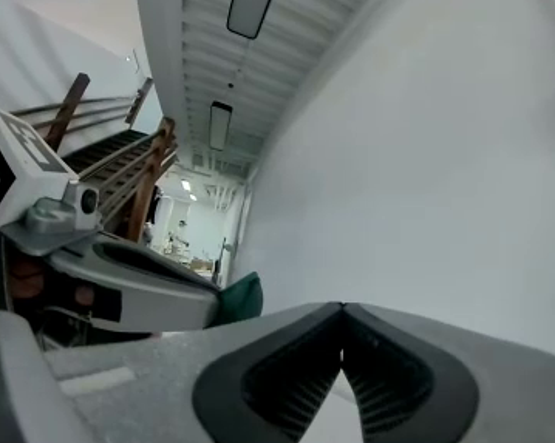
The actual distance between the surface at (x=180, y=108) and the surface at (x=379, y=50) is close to 2.510 meters.
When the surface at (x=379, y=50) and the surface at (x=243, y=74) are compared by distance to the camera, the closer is the surface at (x=379, y=50).
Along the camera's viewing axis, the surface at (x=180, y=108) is 2.561 meters out.
